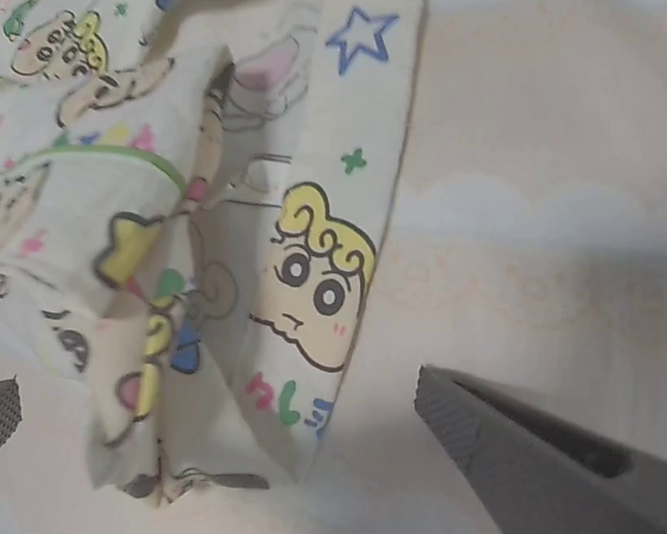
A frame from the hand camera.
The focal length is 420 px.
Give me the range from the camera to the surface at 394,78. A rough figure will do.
It's about 12 cm away.

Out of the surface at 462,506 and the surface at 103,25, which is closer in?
The surface at 462,506 is closest.

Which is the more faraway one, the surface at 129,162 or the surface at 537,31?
The surface at 537,31, I'd say.

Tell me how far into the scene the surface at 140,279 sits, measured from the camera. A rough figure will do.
Approximately 9 cm.

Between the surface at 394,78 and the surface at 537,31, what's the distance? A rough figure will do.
Approximately 5 cm.

